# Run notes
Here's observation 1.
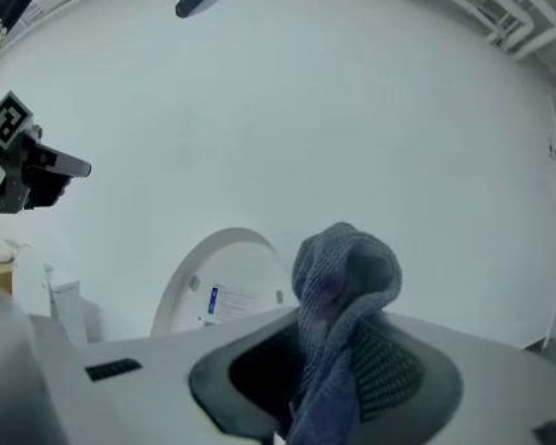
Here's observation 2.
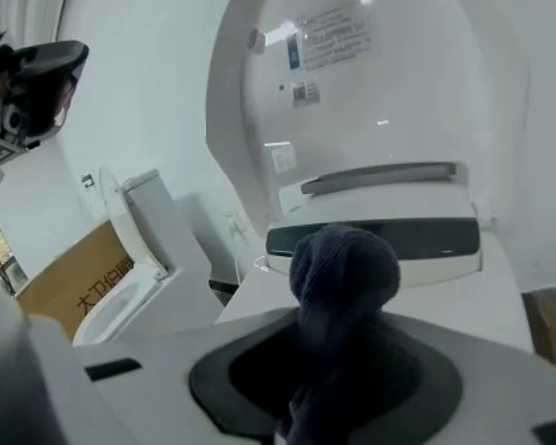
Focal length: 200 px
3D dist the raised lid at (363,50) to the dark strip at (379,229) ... 23.5 cm
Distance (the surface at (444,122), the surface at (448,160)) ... 5.0 cm
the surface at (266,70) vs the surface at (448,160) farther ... the surface at (266,70)
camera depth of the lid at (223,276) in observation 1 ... 58.4 cm
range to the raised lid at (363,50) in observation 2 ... 18.8 cm
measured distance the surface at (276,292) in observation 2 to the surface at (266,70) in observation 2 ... 35.0 cm
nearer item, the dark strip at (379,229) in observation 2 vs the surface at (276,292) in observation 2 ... the dark strip at (379,229) in observation 2
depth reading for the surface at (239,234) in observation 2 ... 77.9 cm
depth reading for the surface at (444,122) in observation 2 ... 17.0 cm
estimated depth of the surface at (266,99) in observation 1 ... 64.3 cm
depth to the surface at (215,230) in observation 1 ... 62.9 cm
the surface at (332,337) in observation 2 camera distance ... 6.8 cm
